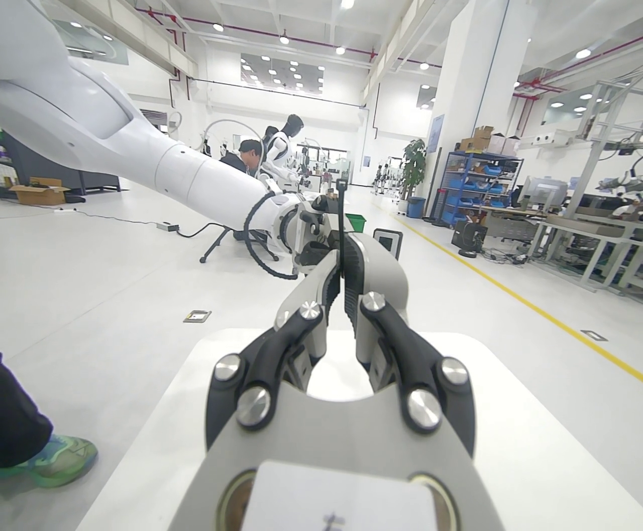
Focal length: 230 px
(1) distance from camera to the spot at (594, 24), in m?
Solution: 3.946 meters
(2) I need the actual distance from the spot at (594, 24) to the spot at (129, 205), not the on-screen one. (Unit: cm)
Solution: 856.6 centimeters
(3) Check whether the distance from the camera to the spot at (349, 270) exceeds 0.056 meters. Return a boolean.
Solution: true
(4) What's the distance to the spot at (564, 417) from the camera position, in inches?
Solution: 43.4 inches
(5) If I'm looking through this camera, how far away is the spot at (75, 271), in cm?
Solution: 172.9 centimeters
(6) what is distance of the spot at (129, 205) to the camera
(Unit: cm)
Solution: 349.9 centimeters
